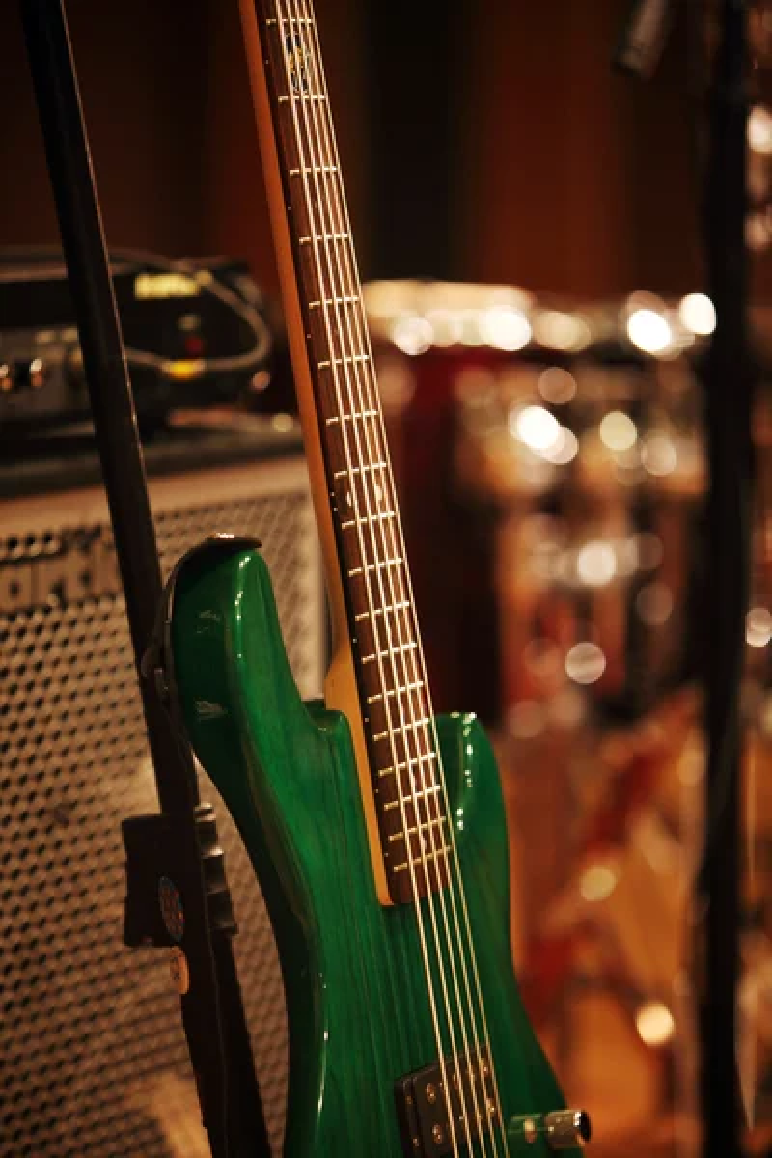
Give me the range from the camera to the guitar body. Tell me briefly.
Seen from the camera, the guitar body lies at a depth of 999 mm.
